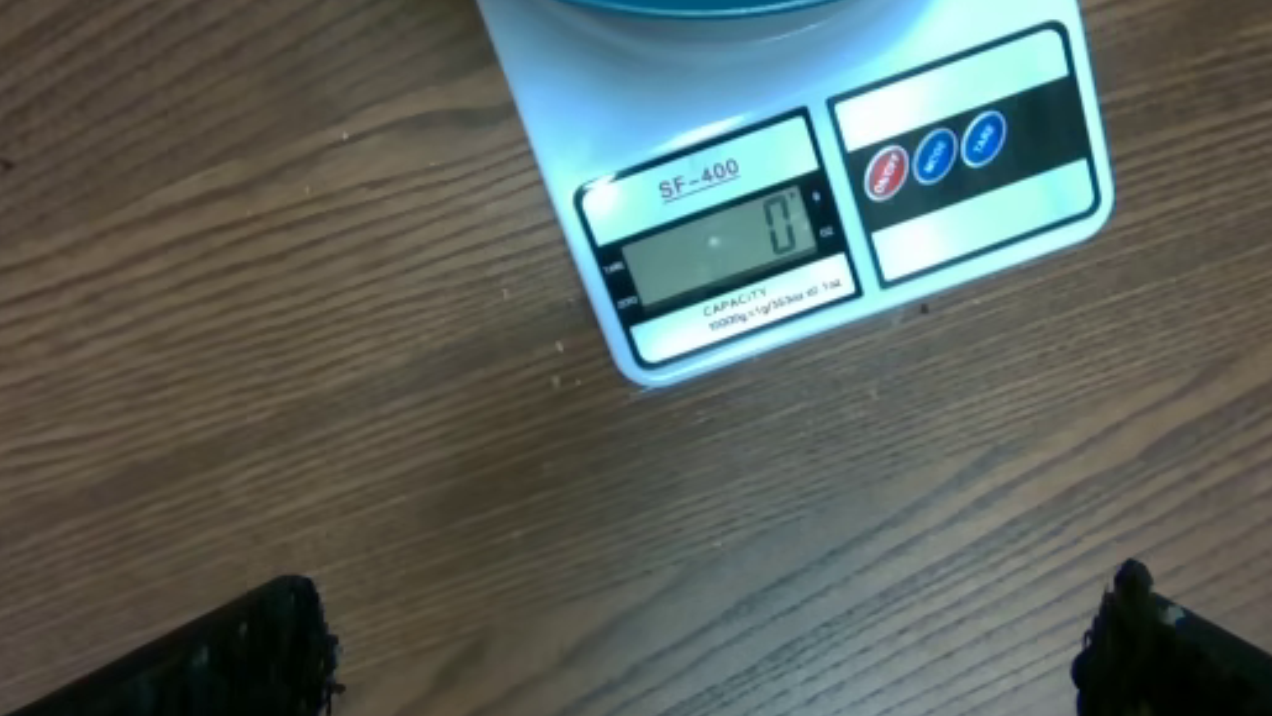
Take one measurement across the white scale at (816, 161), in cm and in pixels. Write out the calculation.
True size: about 15.1 cm
Opposite edges: (546, 182), (1083, 36)
Size in the image = sqrt((1083 - 546)^2 + (182 - 36)^2) = 556 px
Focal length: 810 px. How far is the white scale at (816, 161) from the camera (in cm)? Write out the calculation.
Depth = focal length * true size / size in the image = 810 * 15.1 / 556 = 22.0 cm
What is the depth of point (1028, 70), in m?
0.219
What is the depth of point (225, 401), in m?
0.245
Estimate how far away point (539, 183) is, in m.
0.238
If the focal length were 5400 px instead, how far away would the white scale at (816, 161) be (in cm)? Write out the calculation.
Depth = focal length * true size / size in the image = 5400 * 15.1 / 556 = 146.7 cm
